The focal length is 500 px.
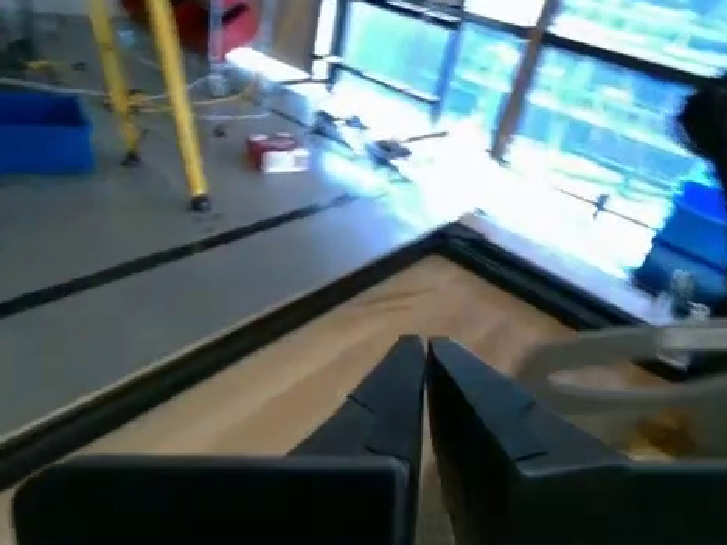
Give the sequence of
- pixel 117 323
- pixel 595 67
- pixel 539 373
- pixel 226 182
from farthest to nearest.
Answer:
pixel 595 67
pixel 226 182
pixel 117 323
pixel 539 373

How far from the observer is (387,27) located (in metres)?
3.267

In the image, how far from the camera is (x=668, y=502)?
0.112 ft

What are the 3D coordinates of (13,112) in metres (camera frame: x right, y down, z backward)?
(-1.459, -0.667, -2.088)

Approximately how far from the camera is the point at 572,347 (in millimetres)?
249

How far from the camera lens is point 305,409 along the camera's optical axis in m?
0.435

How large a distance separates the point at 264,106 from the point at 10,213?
73.46 inches

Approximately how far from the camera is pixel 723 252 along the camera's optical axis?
206.4cm

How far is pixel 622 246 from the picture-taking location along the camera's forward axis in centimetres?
279.2

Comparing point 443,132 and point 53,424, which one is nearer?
point 53,424

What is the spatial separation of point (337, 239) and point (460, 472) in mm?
2103

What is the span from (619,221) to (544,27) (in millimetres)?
1209

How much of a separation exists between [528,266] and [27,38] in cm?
344.1

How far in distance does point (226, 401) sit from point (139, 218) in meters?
1.721

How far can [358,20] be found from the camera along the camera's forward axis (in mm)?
3360

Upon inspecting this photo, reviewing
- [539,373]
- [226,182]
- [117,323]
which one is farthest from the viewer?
[226,182]

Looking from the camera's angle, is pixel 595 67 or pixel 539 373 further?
pixel 595 67

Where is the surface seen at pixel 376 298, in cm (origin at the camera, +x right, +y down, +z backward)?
(1.6, 3.1, -58.8)

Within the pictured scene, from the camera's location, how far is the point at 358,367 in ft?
1.606

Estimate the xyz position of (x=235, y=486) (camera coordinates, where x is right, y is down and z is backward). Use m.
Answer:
(-0.009, 0.015, -0.034)

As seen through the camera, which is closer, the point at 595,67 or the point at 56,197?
the point at 56,197

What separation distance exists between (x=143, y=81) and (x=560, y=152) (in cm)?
252.2

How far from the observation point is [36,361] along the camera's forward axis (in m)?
1.288
